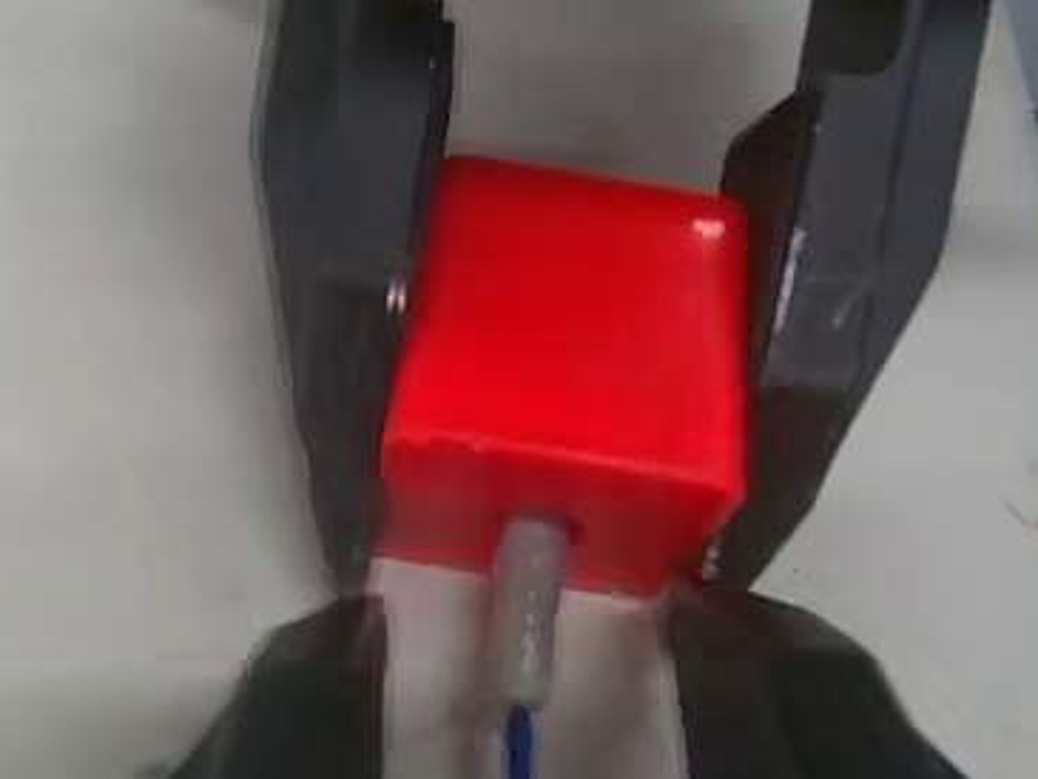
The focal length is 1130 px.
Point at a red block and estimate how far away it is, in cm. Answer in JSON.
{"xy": [573, 379], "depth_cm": 9.1}
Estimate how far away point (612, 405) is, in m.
0.091
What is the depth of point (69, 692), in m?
0.104
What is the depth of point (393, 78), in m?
0.090
